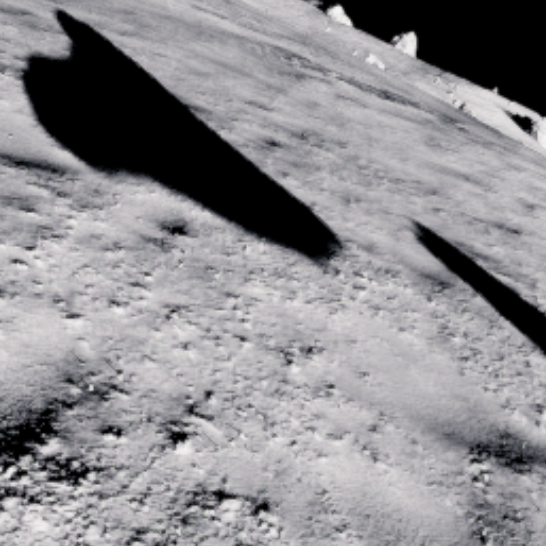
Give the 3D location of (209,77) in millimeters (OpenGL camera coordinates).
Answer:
(-1096, 3307, -11301)

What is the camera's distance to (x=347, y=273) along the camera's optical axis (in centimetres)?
650

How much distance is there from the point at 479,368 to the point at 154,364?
3213mm

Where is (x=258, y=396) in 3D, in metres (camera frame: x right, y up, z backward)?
(-0.12, -0.72, -4.17)

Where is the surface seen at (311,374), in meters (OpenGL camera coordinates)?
(0.21, -0.65, -4.68)

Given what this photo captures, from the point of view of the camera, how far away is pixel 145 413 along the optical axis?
351cm

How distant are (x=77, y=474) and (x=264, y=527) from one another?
3.03 ft

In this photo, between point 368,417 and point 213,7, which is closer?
point 368,417

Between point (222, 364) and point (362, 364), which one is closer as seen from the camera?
point (222, 364)

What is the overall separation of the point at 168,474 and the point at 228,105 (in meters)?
7.75

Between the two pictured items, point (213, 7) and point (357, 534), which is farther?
point (213, 7)

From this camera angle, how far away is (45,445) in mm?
2975

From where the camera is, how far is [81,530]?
2.74m

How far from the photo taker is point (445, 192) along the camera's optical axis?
37.8 feet

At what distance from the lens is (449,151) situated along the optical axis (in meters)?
14.6

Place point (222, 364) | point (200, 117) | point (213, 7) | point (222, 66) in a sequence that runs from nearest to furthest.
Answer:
point (222, 364), point (200, 117), point (222, 66), point (213, 7)

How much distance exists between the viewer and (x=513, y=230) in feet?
36.9

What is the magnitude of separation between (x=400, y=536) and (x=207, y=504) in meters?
1.12

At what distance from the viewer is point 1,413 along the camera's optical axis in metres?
2.97

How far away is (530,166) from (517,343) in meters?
12.1

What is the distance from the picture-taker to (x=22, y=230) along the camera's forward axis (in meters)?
4.29

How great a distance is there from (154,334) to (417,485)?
1715mm

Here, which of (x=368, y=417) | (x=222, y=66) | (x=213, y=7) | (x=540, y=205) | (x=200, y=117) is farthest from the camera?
(x=213, y=7)
